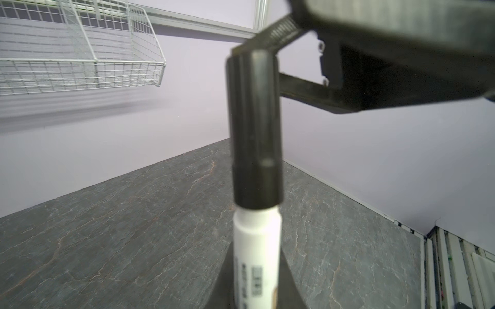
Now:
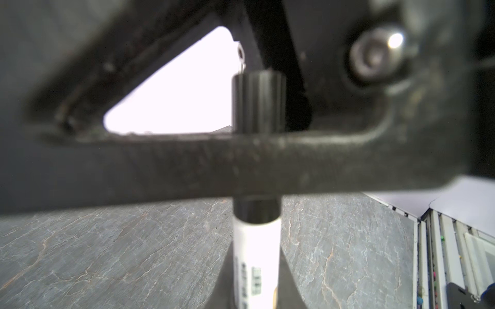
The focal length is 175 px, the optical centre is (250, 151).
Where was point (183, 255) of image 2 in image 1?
[193, 261]
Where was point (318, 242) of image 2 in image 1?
[325, 255]
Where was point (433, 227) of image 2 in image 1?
[440, 246]
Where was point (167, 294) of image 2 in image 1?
[177, 299]
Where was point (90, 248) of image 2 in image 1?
[103, 250]
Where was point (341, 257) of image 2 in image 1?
[348, 271]
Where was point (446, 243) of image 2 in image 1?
[454, 262]
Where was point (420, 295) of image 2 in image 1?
out of view
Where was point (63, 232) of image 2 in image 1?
[77, 232]
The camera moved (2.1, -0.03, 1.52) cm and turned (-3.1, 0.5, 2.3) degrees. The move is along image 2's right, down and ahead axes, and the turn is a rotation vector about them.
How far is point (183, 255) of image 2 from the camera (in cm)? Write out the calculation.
In image 1: (193, 261)
Lens distortion: small, but non-square pixels can throw off triangulation
Estimated depth ≈ 33.3 cm
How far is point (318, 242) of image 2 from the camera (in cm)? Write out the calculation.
In image 1: (325, 255)
Lens distortion: small, but non-square pixels can throw off triangulation
Estimated depth ≈ 38.0 cm
